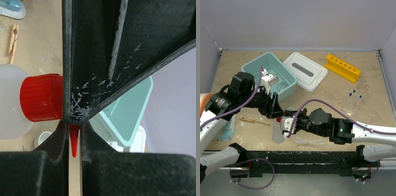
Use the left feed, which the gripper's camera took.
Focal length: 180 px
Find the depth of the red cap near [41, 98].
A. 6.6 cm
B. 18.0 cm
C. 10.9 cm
C
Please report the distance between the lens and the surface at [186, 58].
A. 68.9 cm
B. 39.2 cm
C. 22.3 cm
A
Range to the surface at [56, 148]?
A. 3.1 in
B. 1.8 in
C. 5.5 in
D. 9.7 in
A
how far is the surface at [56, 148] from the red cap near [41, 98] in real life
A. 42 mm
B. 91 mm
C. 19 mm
A
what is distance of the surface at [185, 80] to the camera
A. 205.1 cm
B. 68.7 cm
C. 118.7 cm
B
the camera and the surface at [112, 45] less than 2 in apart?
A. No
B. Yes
A
